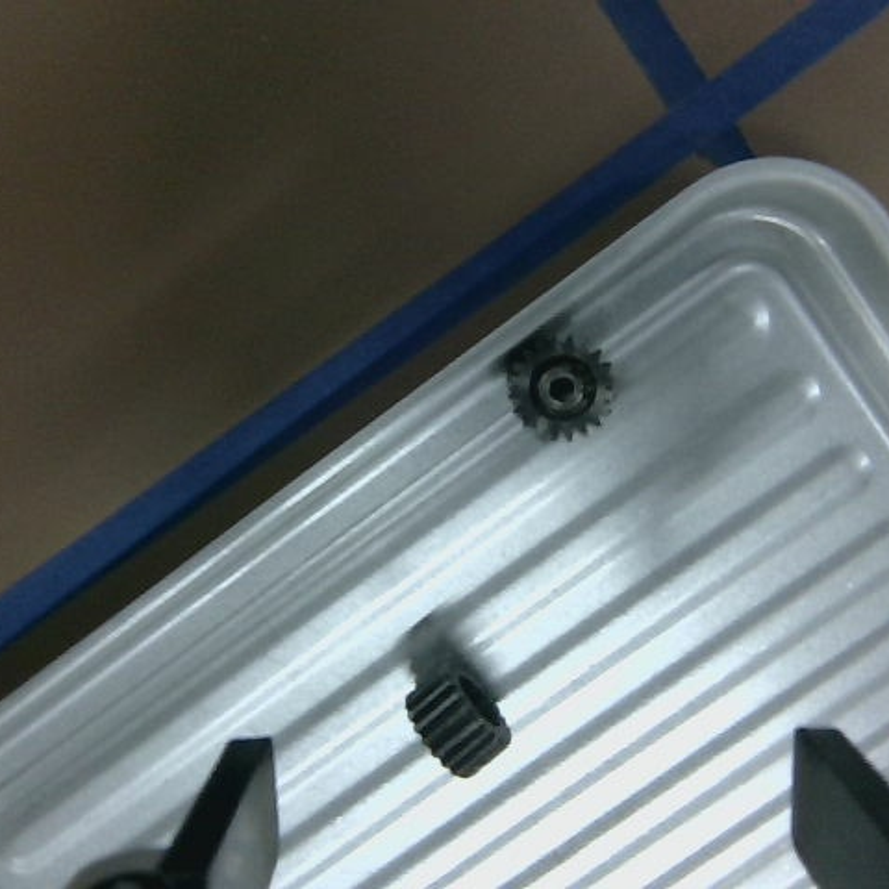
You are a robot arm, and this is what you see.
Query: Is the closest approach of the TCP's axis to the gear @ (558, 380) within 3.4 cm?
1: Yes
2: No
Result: 2
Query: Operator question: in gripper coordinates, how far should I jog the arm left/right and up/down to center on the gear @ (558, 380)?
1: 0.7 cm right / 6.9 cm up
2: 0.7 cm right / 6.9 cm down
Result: 1
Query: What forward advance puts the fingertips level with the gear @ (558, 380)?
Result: 2.0 cm
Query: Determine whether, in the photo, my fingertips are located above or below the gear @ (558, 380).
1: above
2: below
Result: 2
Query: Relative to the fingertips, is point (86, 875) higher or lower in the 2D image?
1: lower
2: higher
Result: 1
